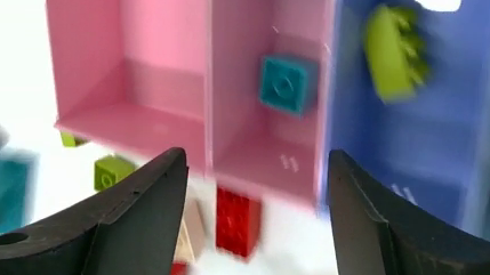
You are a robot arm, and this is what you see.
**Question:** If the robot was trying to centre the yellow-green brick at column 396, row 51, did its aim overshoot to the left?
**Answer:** Yes.

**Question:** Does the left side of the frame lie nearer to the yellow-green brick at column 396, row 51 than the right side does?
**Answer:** No.

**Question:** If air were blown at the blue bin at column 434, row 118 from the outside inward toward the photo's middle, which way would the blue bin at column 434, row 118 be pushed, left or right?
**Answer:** Left.

